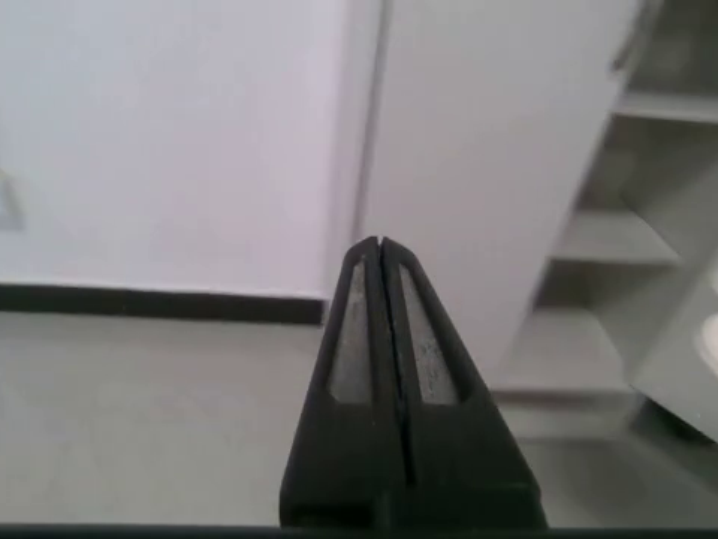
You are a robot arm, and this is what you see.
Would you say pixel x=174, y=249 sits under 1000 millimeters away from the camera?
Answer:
yes
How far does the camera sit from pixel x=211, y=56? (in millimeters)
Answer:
Around 582 millimeters.
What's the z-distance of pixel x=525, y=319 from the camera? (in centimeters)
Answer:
It's about 74.7 centimeters away.
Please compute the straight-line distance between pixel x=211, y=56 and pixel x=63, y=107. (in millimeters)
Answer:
About 202 millimeters, straight-line.
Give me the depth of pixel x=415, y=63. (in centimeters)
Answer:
Roughly 38.1 centimeters from the viewpoint.
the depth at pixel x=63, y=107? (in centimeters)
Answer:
Close to 59.6 centimeters.
